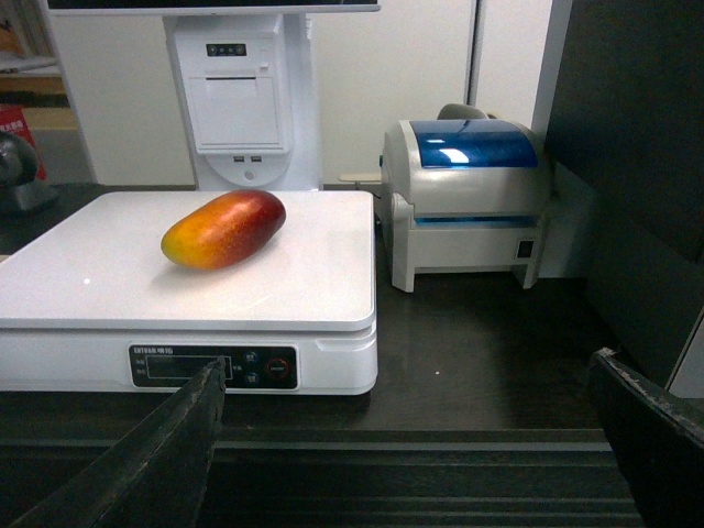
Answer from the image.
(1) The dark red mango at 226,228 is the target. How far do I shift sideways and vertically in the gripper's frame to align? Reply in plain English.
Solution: The in-plane displacement from the gripper axis to the dark red mango at 226,228 amounts to 5.0 inches to the left and 3.4 inches down.
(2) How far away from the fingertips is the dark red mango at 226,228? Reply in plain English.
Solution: The Euclidean distance from the gripper fingertips to the dark red mango at 226,228 is 12.1 inches.
